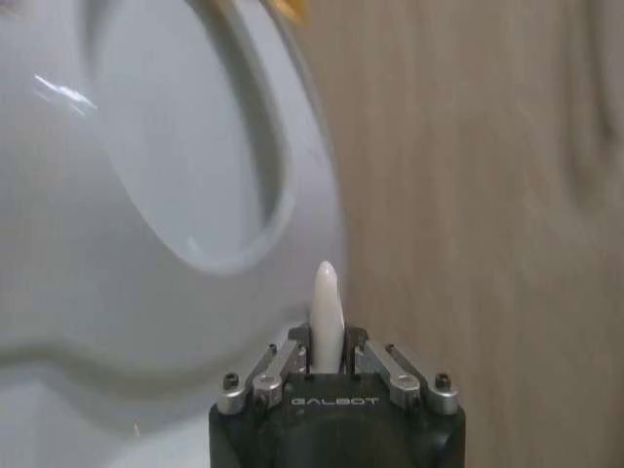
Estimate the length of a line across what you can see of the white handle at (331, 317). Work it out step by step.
Actual span ~ 2.0 cm
Endpoints: (310, 317), (343, 317)
Span in pixels = 343 - 310 = 33 px
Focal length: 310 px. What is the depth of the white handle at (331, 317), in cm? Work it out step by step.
Distance = focal length * actual span / span in pixels = 310 * 2.0 / 33 = 18.8 cm
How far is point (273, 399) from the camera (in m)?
0.124
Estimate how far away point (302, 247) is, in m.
0.360
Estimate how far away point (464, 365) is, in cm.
58.4
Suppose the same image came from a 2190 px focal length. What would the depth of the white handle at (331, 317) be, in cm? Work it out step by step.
Distance = focal length * actual span / span in pixels = 2190 * 2.0 / 33 = 132.7 cm
